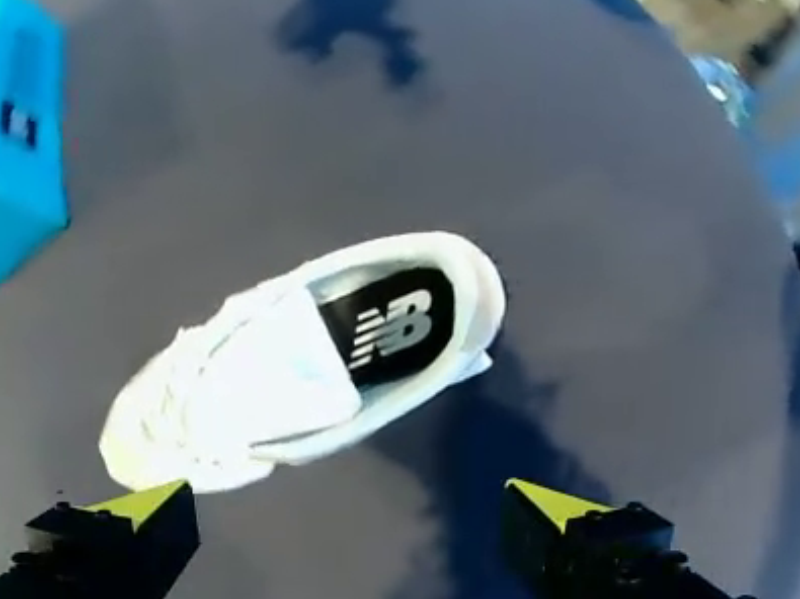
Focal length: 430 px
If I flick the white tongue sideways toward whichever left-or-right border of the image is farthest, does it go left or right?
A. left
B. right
B
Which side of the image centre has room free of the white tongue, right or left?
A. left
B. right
B
